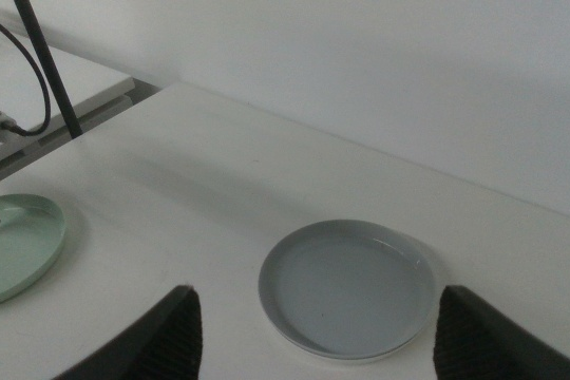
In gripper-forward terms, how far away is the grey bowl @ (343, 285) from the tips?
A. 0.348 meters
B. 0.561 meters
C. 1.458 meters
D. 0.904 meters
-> A
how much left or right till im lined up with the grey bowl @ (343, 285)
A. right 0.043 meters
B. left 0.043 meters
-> A
